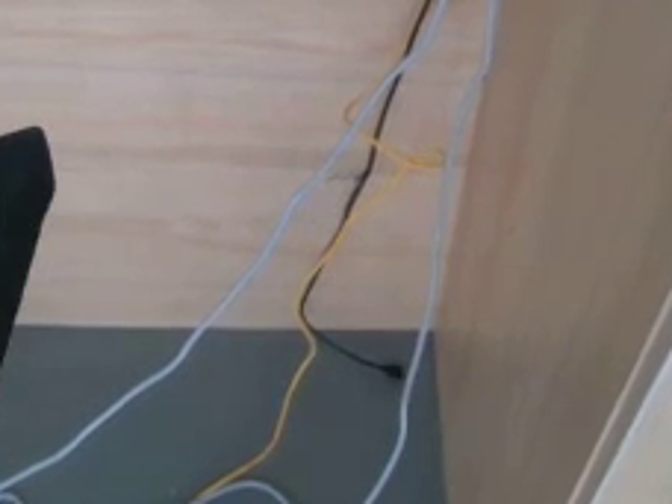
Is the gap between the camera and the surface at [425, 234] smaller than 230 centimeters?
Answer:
yes
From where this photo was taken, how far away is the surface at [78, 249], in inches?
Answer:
It's roughly 46.8 inches from the lens.
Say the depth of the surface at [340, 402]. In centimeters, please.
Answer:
I'd estimate 122.6 centimeters.
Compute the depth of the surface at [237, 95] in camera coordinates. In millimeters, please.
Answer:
Estimated at 1000 millimeters.
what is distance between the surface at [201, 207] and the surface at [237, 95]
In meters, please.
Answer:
0.175 meters or so.
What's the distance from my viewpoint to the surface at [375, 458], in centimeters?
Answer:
Looks like 118.4 centimeters.
